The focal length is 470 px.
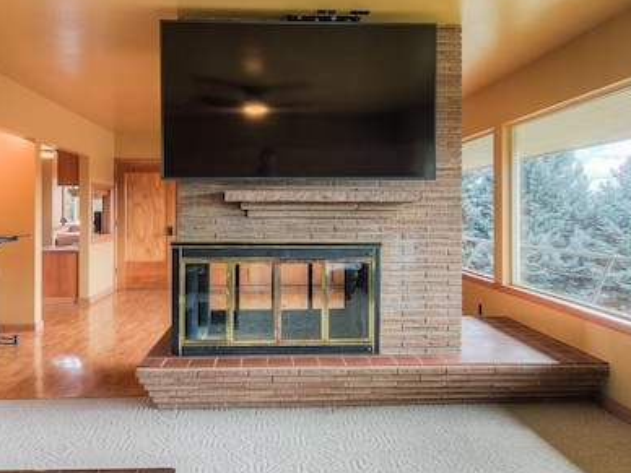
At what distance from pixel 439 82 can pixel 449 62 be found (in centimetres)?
15

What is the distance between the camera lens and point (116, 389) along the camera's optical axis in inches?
130

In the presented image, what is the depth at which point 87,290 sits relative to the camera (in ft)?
20.6

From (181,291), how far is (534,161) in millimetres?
3395

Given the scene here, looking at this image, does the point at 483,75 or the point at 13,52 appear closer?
the point at 13,52

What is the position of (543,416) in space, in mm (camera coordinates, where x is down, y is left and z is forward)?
(1136, -1427, 3102)

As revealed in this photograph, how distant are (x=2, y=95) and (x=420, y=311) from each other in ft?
13.5

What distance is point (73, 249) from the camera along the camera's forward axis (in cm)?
642

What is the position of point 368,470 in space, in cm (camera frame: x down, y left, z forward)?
(116, -25, 238)

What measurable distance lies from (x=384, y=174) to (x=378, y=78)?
2.11 feet

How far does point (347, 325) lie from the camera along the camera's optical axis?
335 centimetres

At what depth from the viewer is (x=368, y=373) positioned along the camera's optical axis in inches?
122

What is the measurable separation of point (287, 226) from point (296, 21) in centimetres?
137

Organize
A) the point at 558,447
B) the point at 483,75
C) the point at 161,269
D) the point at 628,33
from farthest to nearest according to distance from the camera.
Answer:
1. the point at 161,269
2. the point at 483,75
3. the point at 628,33
4. the point at 558,447

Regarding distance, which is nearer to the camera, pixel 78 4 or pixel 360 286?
pixel 78 4

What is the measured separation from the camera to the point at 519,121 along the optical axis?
448cm

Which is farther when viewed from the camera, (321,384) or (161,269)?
(161,269)

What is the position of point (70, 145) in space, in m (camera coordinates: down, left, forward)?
(-1.13, 3.06, 5.57)

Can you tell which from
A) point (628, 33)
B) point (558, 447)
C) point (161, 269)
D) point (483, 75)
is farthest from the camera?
point (161, 269)

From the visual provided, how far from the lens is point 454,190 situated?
11.4ft

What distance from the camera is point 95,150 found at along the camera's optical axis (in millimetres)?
6356

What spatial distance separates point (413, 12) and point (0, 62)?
3353 mm

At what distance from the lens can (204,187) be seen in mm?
3233
